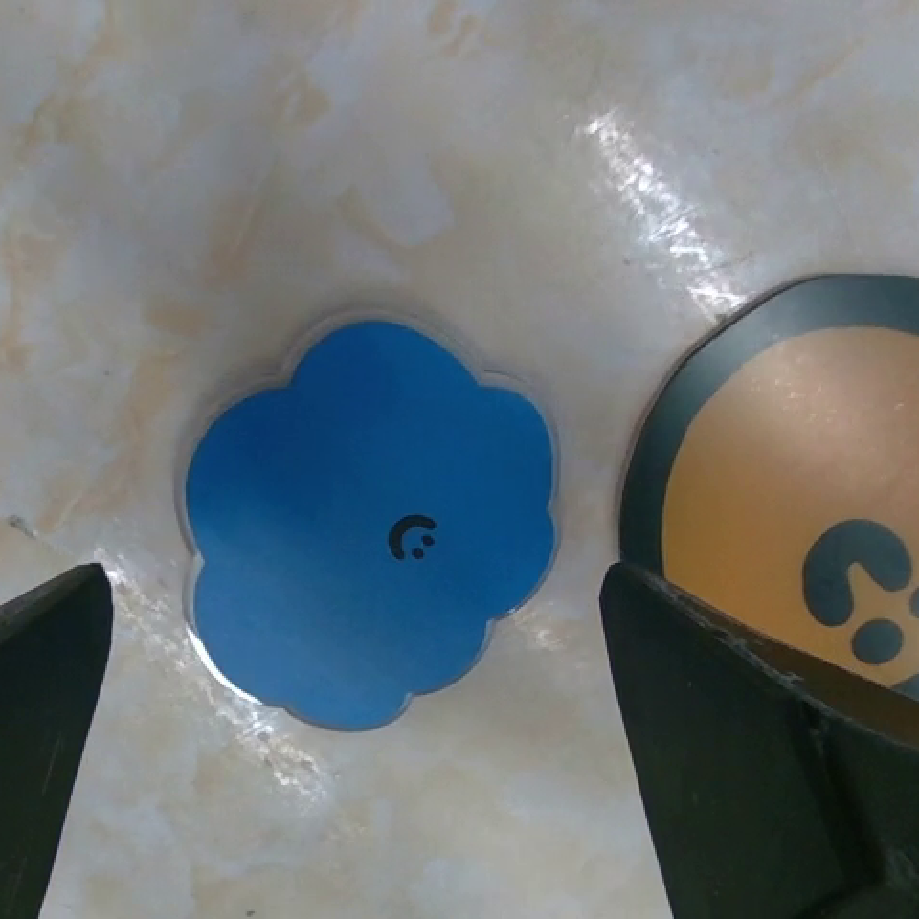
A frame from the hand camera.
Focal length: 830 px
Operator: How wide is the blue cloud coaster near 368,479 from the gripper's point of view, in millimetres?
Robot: 68 mm.
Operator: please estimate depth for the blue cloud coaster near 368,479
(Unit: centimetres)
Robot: 16.1 cm.
